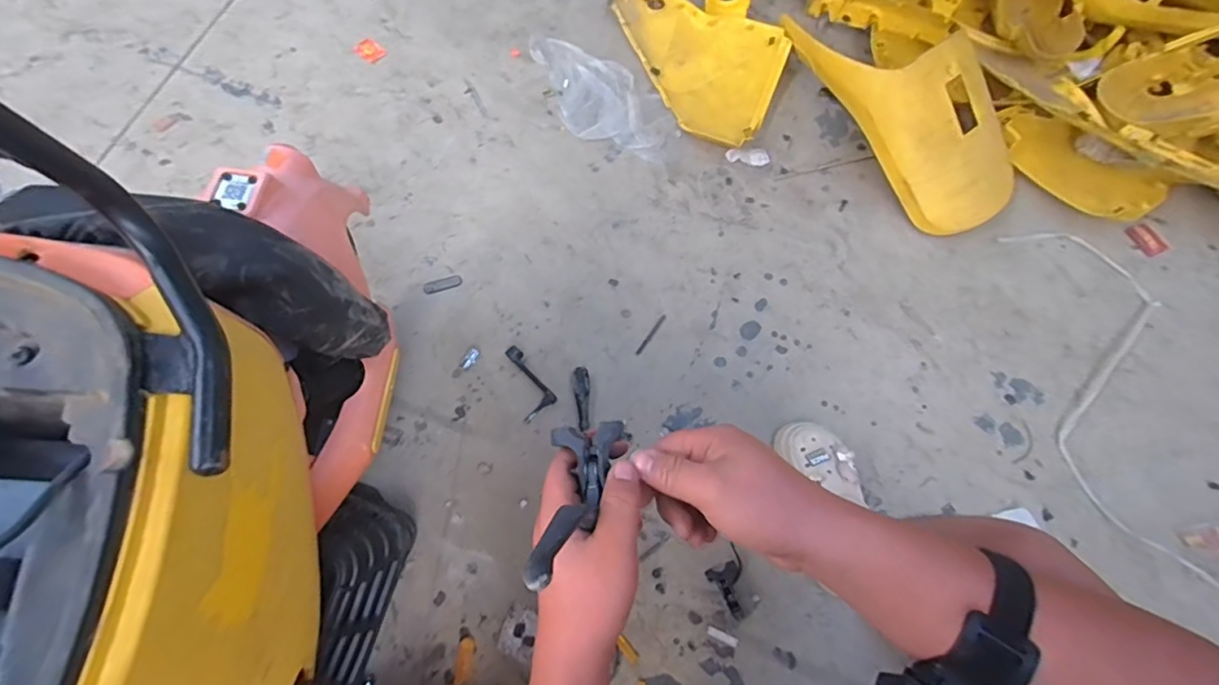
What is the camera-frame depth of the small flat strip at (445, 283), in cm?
103.0
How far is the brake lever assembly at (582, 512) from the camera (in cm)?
32.4
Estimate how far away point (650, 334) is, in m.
0.999
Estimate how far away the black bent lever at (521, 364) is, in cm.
95.7
